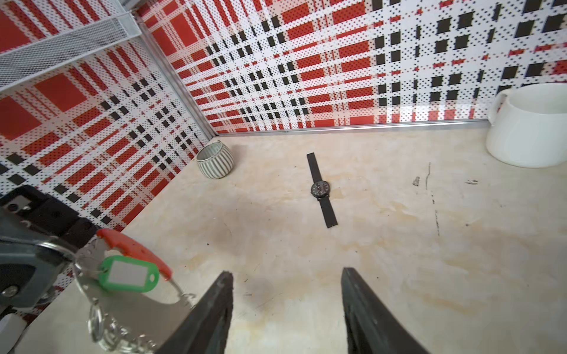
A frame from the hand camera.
<question>closest to cam between point (167, 66) and point (270, 59)? Format: JSON</question>
<answer>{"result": "point (270, 59)"}</answer>
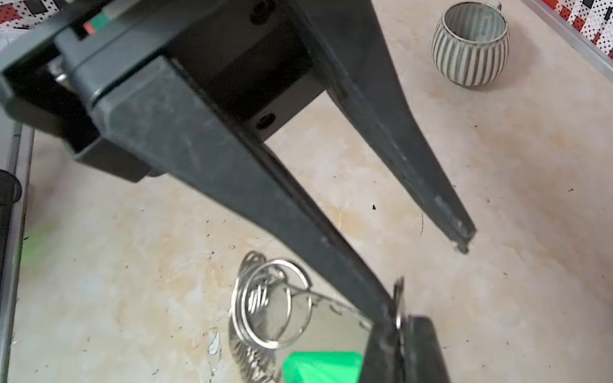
<question>closest to cam between point (367, 292) and point (475, 99)? Format: JSON</question>
<answer>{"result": "point (367, 292)"}</answer>
